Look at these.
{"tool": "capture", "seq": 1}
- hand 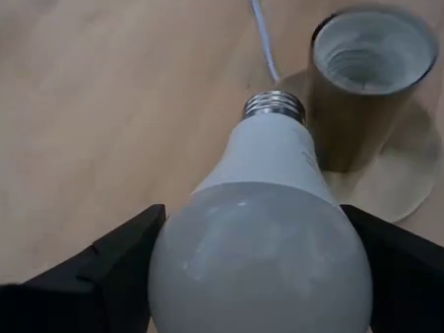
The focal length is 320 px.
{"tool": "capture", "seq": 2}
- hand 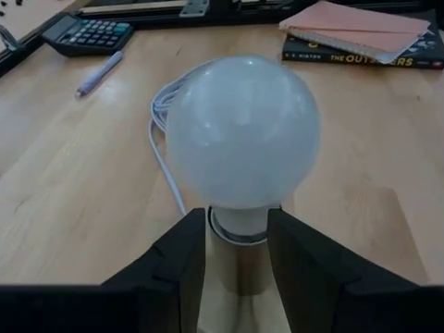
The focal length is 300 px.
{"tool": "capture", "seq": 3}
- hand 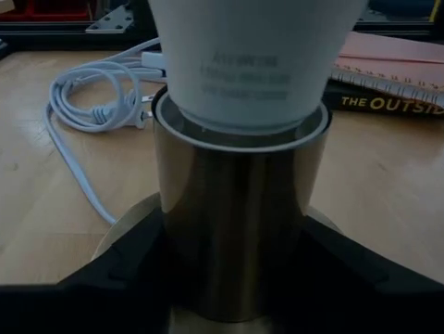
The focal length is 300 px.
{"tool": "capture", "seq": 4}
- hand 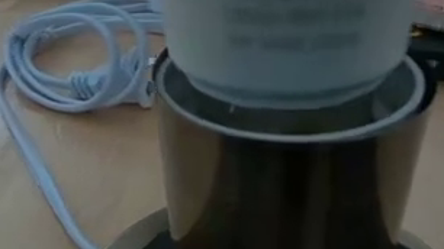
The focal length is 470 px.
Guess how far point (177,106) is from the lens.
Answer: roughly 6.3 cm
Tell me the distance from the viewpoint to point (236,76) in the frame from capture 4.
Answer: roughly 5.9 cm
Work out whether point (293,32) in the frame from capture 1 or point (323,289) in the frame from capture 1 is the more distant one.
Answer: point (293,32) in the frame from capture 1
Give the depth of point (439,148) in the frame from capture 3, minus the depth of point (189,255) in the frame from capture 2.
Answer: 14.9 cm
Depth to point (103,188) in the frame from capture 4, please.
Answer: roughly 17.6 cm
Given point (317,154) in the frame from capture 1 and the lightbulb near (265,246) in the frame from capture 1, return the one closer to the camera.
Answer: the lightbulb near (265,246) in the frame from capture 1
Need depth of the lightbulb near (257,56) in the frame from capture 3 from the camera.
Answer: roughly 5.0 cm
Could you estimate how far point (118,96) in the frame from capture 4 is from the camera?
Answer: roughly 21.8 cm
